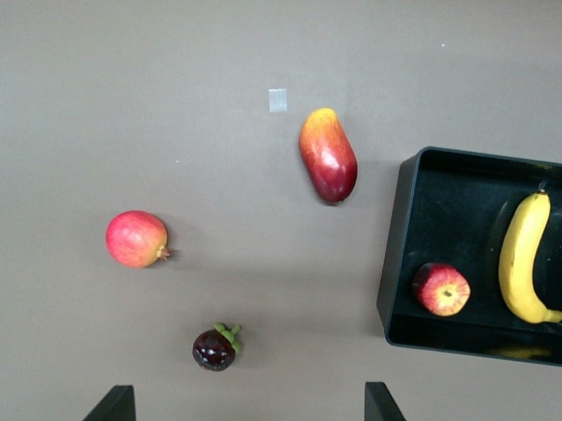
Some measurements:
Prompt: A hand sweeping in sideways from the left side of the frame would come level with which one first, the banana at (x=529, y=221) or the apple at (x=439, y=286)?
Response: The apple.

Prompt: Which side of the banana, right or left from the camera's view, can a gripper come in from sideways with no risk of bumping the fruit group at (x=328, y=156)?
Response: Right.

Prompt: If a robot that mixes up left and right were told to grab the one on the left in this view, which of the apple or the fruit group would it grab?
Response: The apple.

